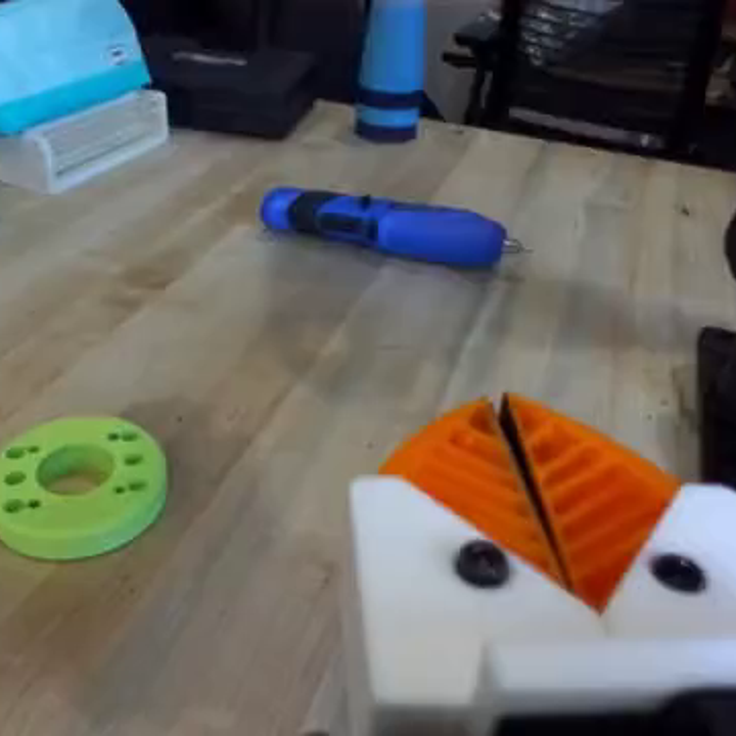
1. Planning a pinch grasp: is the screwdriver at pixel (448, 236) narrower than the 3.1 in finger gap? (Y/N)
Y
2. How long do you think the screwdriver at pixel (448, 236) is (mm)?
231 mm
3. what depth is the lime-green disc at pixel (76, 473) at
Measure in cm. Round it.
40 cm
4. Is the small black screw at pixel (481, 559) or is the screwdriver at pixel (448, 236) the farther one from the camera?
the screwdriver
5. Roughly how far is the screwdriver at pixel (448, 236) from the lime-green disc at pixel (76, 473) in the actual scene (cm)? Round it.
35 cm
